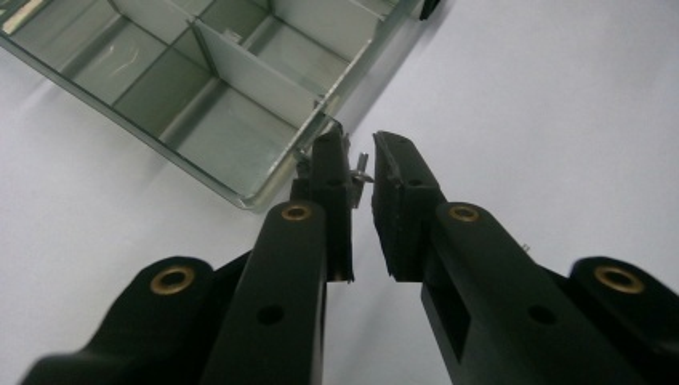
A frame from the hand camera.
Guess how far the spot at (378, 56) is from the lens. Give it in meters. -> about 0.189 m
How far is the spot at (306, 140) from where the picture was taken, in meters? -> about 0.137 m
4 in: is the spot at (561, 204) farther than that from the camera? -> yes
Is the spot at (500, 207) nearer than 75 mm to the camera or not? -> no
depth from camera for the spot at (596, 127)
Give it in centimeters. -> about 19.5 cm
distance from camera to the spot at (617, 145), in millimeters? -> about 194 mm
